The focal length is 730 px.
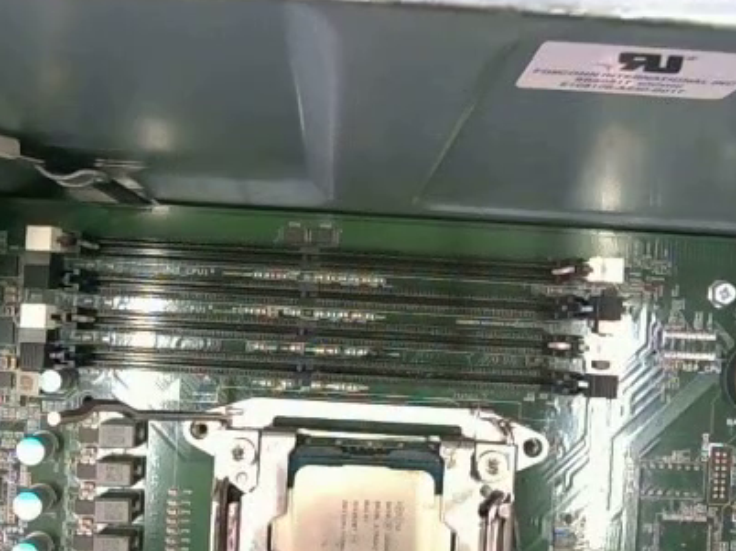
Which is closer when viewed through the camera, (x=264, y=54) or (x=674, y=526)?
(x=264, y=54)

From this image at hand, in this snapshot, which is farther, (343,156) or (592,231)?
(592,231)

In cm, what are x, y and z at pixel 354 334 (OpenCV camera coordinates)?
(-0.4, 1.7, 20.6)

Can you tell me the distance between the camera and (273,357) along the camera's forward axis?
0.205 meters

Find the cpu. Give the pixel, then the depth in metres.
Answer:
(354, 529), 0.195 metres

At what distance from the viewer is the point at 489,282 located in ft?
0.684

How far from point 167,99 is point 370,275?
3.63 inches

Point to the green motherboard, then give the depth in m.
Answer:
(672, 471), 0.208 m

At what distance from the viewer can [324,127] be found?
137 mm

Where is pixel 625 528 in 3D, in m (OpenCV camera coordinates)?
(0.074, 0.073, 0.206)

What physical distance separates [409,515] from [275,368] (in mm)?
55

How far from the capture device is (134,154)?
0.559ft

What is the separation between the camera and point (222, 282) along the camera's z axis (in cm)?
20.6

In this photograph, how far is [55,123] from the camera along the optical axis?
0.489 ft

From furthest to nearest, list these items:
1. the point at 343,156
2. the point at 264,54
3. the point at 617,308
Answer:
the point at 617,308 → the point at 343,156 → the point at 264,54

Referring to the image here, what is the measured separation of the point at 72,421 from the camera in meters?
0.202

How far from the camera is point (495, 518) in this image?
19.9 centimetres

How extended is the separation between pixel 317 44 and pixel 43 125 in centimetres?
8.0

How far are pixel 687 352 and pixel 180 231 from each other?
15.0 centimetres
